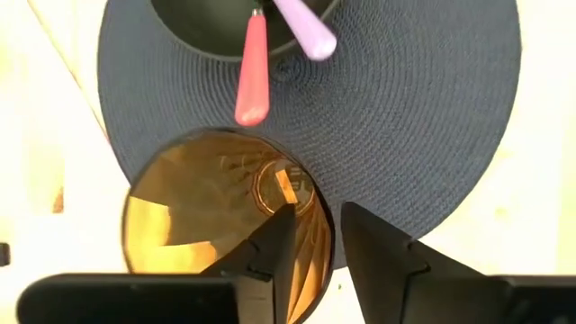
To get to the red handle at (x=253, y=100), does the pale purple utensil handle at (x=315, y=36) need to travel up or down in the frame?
down
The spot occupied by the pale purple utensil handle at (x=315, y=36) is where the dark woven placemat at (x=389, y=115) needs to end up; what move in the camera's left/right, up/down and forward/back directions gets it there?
left by 2.8 in; up by 1.2 in; back by 3.4 in
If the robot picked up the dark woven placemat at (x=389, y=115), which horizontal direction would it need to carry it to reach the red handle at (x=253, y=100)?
left
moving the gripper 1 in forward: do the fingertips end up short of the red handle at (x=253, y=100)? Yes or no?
yes
